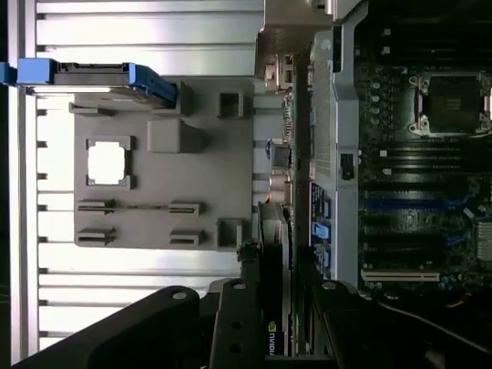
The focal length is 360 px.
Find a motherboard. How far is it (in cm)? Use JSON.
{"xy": [455, 96], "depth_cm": 41.2}
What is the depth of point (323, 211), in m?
0.304
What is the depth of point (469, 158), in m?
0.413
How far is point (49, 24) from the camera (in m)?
0.446
